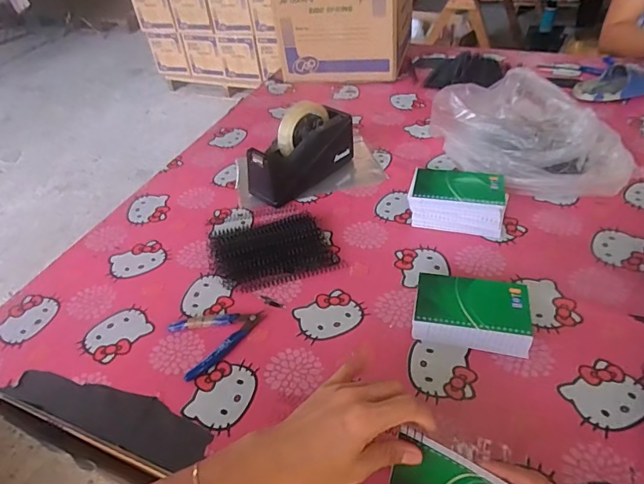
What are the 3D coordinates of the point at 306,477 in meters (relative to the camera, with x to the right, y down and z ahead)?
(-0.012, 0.181, 0.347)

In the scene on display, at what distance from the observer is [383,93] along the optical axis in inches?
43.09

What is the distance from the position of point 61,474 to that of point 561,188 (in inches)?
62.63

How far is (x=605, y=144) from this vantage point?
0.76 meters

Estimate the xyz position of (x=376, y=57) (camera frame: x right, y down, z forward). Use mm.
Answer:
(130, -440, 1079)

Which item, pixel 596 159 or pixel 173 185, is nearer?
pixel 596 159

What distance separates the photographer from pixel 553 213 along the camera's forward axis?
2.325 feet

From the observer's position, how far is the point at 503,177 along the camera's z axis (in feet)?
2.24

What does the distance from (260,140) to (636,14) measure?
1032 millimetres

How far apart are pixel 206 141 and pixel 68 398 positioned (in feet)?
1.98

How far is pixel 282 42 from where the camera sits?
3.735 ft

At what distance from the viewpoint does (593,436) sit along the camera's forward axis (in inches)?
17.76

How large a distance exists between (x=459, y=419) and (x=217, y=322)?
309 millimetres

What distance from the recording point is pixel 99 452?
48.7 cm

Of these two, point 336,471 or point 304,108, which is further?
point 304,108

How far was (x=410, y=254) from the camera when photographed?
66.5 cm

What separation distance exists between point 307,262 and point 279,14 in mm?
725

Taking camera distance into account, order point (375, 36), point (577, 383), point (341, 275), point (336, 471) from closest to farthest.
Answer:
point (336, 471), point (577, 383), point (341, 275), point (375, 36)

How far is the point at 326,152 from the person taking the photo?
2.638 ft

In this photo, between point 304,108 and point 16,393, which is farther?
point 304,108

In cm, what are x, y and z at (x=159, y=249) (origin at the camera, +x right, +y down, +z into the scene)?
(-25.6, 1.2, 71.3)

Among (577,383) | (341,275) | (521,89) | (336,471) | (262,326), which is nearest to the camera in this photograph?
(336,471)

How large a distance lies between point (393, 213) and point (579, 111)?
322 millimetres
